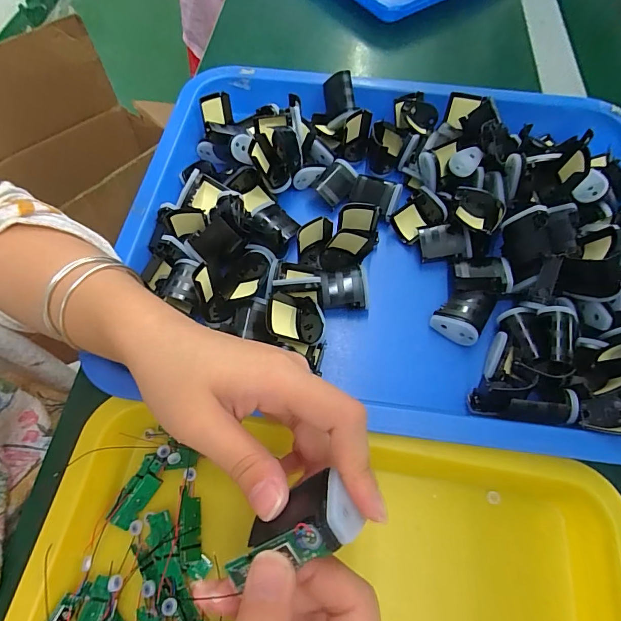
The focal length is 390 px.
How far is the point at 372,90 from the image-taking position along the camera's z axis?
1.283 feet

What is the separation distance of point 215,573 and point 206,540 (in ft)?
0.06

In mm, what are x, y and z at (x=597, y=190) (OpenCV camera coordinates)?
(218, -91, 299)

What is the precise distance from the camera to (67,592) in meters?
0.21

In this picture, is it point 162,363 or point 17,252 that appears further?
point 17,252

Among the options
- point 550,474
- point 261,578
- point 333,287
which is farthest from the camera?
point 333,287

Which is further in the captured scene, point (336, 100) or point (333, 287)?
point (336, 100)

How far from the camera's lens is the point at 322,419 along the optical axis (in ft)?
0.49

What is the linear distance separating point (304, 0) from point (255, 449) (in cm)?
61.2

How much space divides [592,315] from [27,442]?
1.401 feet

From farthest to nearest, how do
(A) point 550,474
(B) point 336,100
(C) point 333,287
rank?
(B) point 336,100
(C) point 333,287
(A) point 550,474

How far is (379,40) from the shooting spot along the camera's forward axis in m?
0.50

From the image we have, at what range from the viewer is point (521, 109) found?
385mm

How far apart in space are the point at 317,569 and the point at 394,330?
201 millimetres

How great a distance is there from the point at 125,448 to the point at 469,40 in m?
0.61

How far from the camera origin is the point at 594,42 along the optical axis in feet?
4.23

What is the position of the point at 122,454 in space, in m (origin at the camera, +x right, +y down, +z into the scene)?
(-0.119, 0.091, 0.248)

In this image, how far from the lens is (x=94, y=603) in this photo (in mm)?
223

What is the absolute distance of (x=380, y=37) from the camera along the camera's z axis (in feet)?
1.65

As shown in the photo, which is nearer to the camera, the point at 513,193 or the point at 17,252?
the point at 17,252

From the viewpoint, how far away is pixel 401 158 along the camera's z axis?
0.37 metres

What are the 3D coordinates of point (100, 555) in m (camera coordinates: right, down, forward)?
(-0.126, 0.147, 0.236)

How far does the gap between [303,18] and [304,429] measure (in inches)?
22.62
